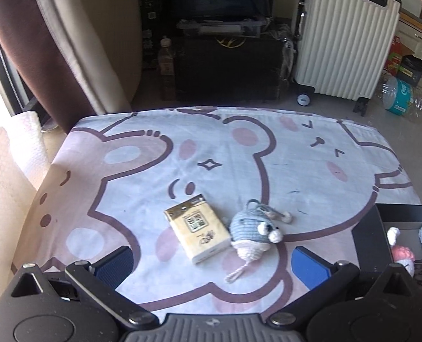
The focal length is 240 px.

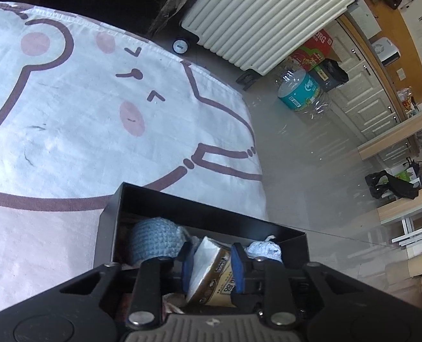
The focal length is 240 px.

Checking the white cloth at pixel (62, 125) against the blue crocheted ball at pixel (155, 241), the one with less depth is the blue crocheted ball.
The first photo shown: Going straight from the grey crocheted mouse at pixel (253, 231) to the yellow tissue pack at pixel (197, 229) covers six centimetres.
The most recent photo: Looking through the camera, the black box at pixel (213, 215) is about nineteen centimetres away.
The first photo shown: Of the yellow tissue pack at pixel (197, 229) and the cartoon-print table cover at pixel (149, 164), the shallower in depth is the yellow tissue pack.
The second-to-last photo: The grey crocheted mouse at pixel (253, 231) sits twenty-five centimetres from the camera.
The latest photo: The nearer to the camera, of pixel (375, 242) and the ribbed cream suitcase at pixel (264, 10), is the ribbed cream suitcase at pixel (264, 10).
